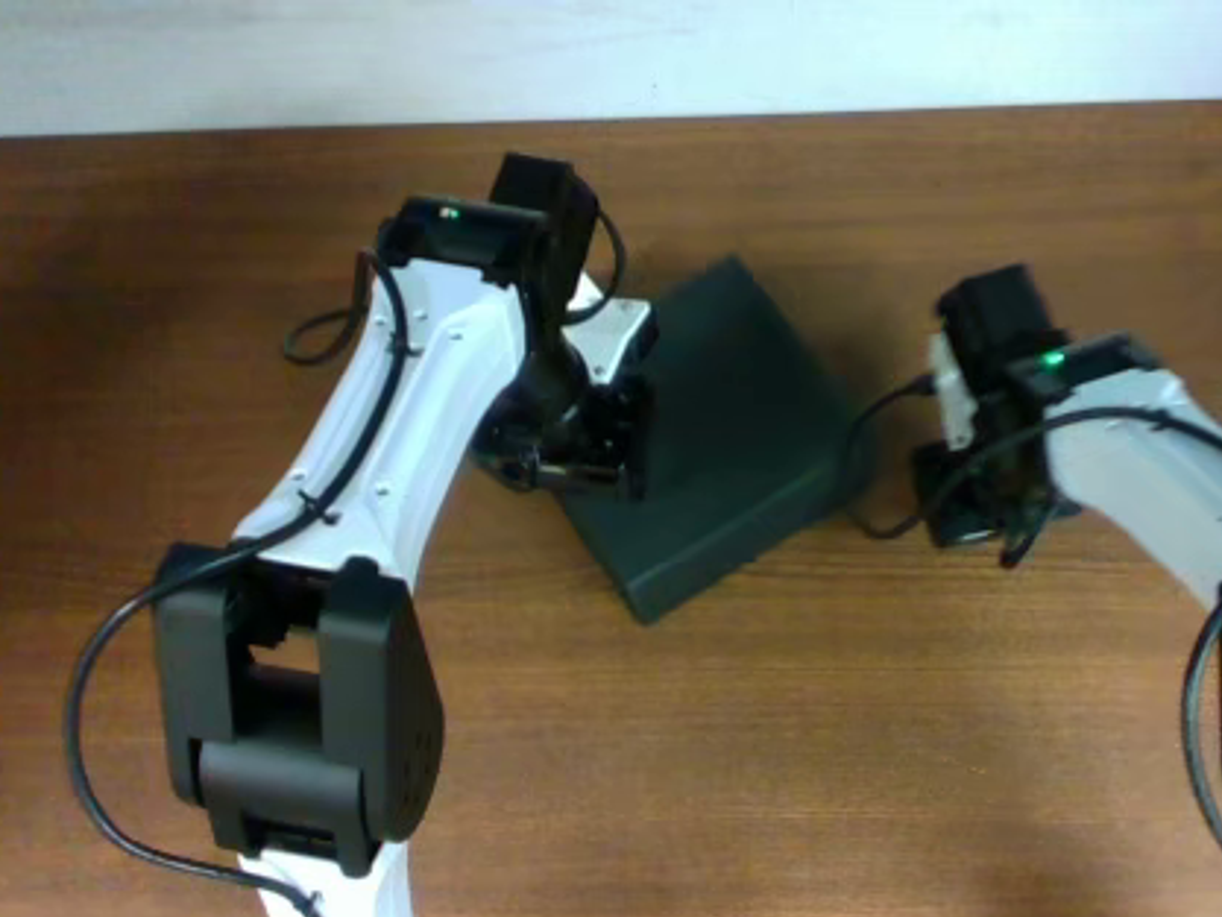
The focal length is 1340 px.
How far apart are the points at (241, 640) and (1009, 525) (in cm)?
48.4
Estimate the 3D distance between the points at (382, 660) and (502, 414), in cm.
27.9
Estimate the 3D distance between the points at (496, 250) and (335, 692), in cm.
22.6
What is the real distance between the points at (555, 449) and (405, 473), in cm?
23.6
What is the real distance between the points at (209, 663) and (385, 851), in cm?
11.8
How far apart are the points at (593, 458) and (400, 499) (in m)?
0.252
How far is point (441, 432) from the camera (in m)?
0.569
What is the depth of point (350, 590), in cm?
49.2
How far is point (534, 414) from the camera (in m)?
0.737
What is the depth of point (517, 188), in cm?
71.2
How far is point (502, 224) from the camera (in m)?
0.628
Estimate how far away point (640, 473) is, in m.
0.856
